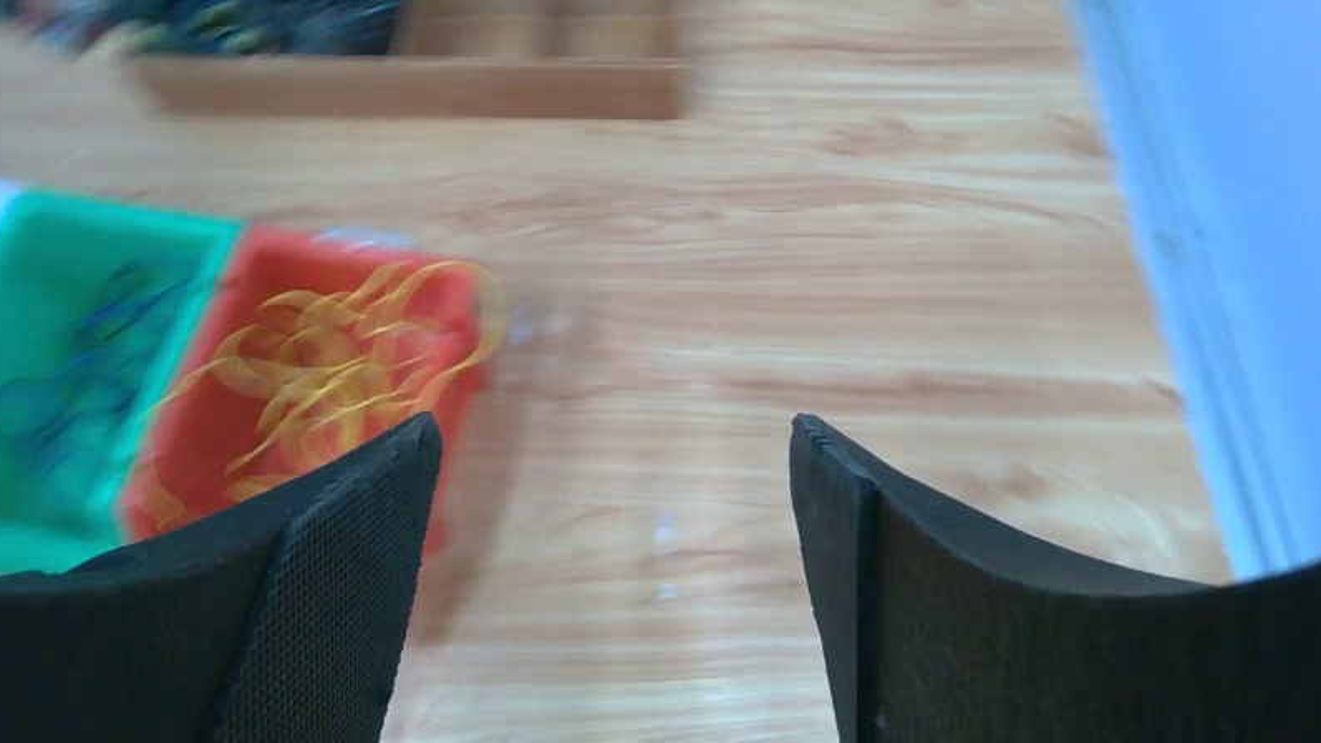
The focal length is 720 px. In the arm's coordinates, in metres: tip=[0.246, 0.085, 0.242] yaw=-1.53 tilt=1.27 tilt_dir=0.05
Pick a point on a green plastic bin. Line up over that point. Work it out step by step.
Green plastic bin: at (4, 296)
Going straight down, the gripper lands at: (634, 560)
Error right in the picture: about -0.313 m
Error up in the picture: about 0.115 m
Picture right, in the arm's axes = (cos(yaw), sin(yaw)) = (cos(-1.53), sin(-1.53)) = (0.041, -0.999)
Picture up, in the arm's axes = (-sin(yaw), cos(yaw)) = (0.999, 0.041)
Move = error right * picture right + error up * picture up = -0.313 * (0.041, -0.999) + 0.115 * (0.999, 0.041) = (0.102, 0.317) m
New position = tip + move = (0.246, 0.085) + (0.102, 0.317) = (0.348, 0.402) m
Distance to move = sqrt(0.102^2 + 0.317^2) = 0.333 m
Lined up before the move (within 0.02 m)? 0.333 >= 0.02, so no
